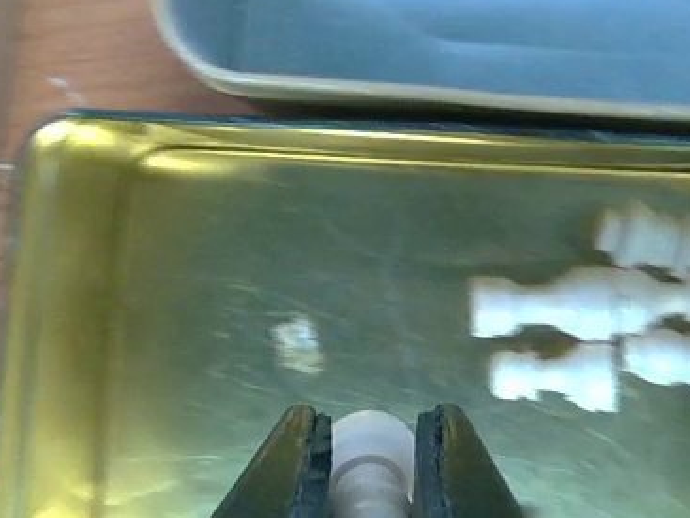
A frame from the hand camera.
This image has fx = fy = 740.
which one is more distant the gold tin @ (x=199, y=284) or the point at (x=607, y=246)
Answer: the gold tin @ (x=199, y=284)
What is the distance between the camera and the point at (x=157, y=435)?
Answer: approximately 19.5 cm
I need to know: is the point at (x=554, y=284) over 8.9 cm from the camera? Return a boolean.
Answer: true
What is the distance between the camera and the point at (x=53, y=48)?
Answer: approximately 20.5 cm
Where along the depth axis is the point at (x=477, y=426), counting from the camera?
Answer: approximately 18.3 cm
For this image, determine the depth of the point at (x=594, y=460).
Answer: approximately 17.9 cm
How far into the scene is the point at (x=229, y=224), counting from the camera?
Answer: approximately 19.2 cm
